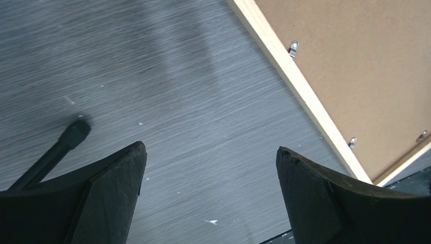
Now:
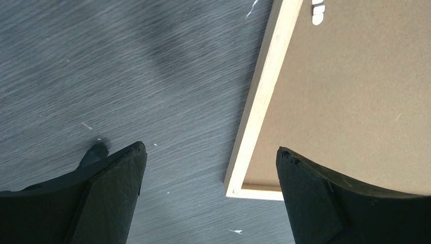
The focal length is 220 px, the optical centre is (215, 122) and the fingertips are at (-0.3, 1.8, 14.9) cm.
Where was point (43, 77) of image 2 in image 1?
[28, 41]
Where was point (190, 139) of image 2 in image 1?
[176, 118]
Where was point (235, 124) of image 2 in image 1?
[218, 105]
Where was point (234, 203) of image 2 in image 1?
[212, 189]
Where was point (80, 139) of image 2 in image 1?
[58, 115]
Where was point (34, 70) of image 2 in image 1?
[19, 32]
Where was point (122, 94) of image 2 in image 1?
[113, 67]
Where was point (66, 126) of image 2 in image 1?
[44, 99]
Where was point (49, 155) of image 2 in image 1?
[16, 133]
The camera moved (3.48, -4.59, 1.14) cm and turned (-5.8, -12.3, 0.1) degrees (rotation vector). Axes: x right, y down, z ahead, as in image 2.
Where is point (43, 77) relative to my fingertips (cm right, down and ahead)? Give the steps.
In image 1: (28, 41)
Lens distortion: small
Corrected for the turn = (28, 41) rotated by (5.8, 12.3, -0.1) degrees = (92, 28)
Parallax in x = 92 - 43 = 49 px
Pixels from centre = 92 - 215 = -123 px
Depth = (focal length × move right - pixels from centre × move ahead) / parallax = (220 × 3.48 - (-123) × 1.14) / 49 = (765.6 - (-140.22)) / 49 = 905.82 / 49 = 18.5 cm
Right of the camera ≈ -14.6 cm
Down from the camera ≈ -3.9 cm
Offset = (right, down, depth) - fingertips = (-14.6, -3.9, 18.5) - (-0.3, 1.8, 14.9) = (-14.3, -5.7, 3.6) cm
Between the fingers? no
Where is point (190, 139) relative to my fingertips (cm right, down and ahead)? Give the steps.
In image 1: (176, 118)
Lens distortion: small
Corrected for the turn = (176, 118) rotated by (5.8, 12.3, -0.1) degrees = (224, 96)
Parallax in y = 96 - 139 = -43 px
Pixels from centre = 96 - 122 = -26 px
Depth = (focal length × move down - pixels from centre × move ahead) / parallax = (220 × (-4.59) - (-26) × 1.14) / (-43) = (-1009.8 - (-29.64)) / (-43) = -980.16 / (-43) = 22.8 cm
Right of the camera = (x - centre x) × depth / focal length = (190 - 215) × 22.8 / 220 = -2.6 cm
Down from the camera = (y - centre y) × depth / focal length = (139 - 122) × 22.8 / 220 = 1.8 cm
Offset = (right, down, depth) - fingertips = (-2.6, 1.8, 22.8) - (-0.3, 1.8, 14.9) = (-2.3, 0.0, 7.9) cm
Between the fingers? no
